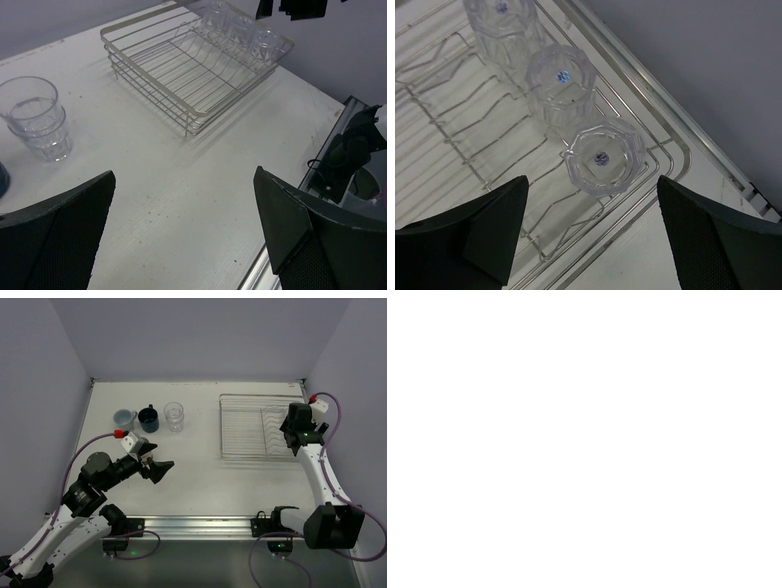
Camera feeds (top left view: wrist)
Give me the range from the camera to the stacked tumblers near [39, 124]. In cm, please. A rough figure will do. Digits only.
34
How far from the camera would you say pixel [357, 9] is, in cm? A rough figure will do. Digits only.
60
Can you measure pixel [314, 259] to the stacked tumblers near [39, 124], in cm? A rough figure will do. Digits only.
38
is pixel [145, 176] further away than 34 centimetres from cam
yes
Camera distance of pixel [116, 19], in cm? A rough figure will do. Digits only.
76
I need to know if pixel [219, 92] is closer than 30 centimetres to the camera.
no
